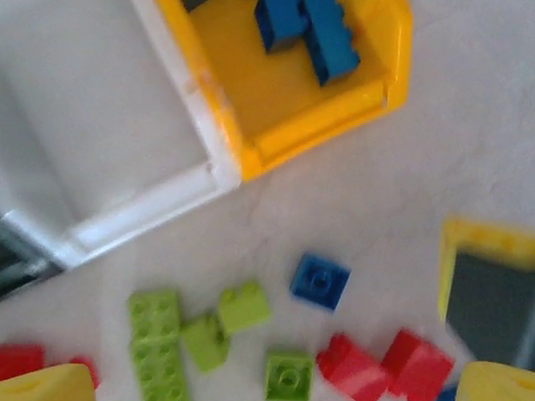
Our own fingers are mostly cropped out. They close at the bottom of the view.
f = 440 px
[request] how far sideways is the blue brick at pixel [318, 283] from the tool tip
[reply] It comes to 32 mm to the right.
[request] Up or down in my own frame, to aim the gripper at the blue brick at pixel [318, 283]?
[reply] For pointing at the blue brick at pixel [318, 283], the required vertical shift in the gripper frame is down.
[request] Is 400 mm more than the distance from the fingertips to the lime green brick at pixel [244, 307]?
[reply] yes
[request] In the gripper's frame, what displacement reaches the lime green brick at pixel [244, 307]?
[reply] Shift 17 mm to the left, 103 mm down and 162 mm forward.
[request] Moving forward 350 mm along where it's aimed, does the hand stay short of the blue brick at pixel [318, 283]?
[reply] no
